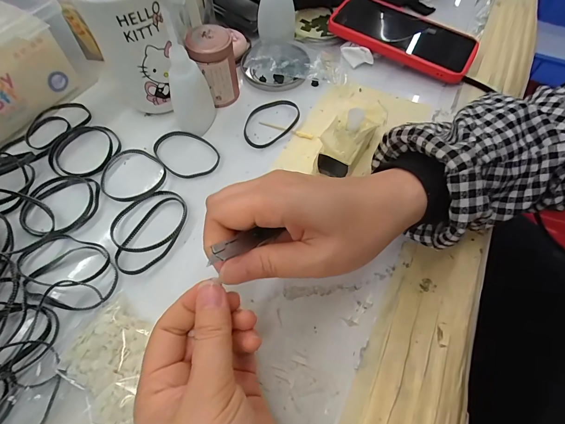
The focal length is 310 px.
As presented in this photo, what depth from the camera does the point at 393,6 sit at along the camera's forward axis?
0.396 meters

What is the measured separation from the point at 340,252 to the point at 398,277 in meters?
0.097

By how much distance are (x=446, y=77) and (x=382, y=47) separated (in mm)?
79

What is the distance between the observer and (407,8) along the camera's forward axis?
0.443 metres

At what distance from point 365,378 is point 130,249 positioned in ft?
0.648

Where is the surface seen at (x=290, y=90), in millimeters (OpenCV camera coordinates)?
(9, -136, 348)

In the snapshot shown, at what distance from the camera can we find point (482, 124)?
22.6cm

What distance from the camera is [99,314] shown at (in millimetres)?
220

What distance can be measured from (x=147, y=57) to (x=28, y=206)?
16.7 cm

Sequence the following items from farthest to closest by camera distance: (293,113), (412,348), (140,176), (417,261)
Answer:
(293,113), (140,176), (417,261), (412,348)

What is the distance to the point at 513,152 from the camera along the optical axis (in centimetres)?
21.9

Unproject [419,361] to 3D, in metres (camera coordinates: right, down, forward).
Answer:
(0.092, 0.101, 0.211)

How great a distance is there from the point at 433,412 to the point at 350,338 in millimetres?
64

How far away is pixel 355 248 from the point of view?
177 mm

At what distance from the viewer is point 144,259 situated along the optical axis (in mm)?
245

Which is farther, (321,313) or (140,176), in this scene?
(140,176)

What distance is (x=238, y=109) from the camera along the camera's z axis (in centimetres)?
34.3

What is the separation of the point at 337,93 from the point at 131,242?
25.7 centimetres

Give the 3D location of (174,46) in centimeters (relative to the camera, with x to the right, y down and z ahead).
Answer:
(-8.9, -13.6, 25.7)

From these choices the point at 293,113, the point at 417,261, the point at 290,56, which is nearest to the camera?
the point at 417,261

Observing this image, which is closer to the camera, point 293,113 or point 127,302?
point 127,302

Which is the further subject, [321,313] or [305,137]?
[305,137]

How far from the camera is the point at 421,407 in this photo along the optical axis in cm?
19.4
